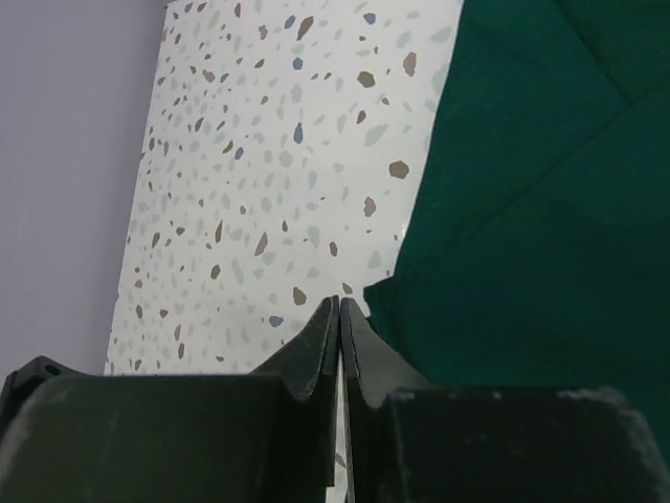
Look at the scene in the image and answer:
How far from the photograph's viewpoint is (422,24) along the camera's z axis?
0.327 meters

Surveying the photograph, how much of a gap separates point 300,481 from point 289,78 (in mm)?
416

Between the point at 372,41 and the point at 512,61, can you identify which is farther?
the point at 372,41

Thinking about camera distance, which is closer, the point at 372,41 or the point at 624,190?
the point at 624,190

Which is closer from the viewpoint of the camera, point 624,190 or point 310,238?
point 624,190

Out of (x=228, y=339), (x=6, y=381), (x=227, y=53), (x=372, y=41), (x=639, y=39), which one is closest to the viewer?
(x=6, y=381)

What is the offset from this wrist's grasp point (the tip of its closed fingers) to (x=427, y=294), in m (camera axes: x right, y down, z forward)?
(0.064, 0.009, 0.157)

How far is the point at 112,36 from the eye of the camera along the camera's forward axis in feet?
1.819

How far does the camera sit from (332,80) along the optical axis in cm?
38.0

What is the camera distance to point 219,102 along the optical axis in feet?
1.585

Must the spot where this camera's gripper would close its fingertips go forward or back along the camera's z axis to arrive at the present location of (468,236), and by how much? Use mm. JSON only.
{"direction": "forward", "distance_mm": 141}

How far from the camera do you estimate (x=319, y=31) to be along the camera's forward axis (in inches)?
15.53

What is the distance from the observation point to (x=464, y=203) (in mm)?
292

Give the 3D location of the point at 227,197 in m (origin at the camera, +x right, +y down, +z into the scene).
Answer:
(-0.129, -0.068, 0.460)

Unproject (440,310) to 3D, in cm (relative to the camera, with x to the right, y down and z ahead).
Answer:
(7.0, 3.8, 29.9)

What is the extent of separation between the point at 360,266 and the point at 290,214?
0.321ft

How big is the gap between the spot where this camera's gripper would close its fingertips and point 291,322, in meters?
0.248

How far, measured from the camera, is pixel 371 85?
35.3cm

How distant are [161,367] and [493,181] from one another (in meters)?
0.449

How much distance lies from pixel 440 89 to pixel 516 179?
0.097 metres

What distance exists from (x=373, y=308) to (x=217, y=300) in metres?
0.208

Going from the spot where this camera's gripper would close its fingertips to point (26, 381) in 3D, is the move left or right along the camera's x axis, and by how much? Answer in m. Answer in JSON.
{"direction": "left", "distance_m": 0.147}

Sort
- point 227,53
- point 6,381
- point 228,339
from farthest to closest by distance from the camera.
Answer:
1. point 227,53
2. point 228,339
3. point 6,381

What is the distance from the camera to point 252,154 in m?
0.440

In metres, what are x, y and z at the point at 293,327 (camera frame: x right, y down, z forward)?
(-0.047, 0.065, 0.387)

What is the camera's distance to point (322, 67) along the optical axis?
15.29 inches

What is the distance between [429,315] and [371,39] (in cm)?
24.3
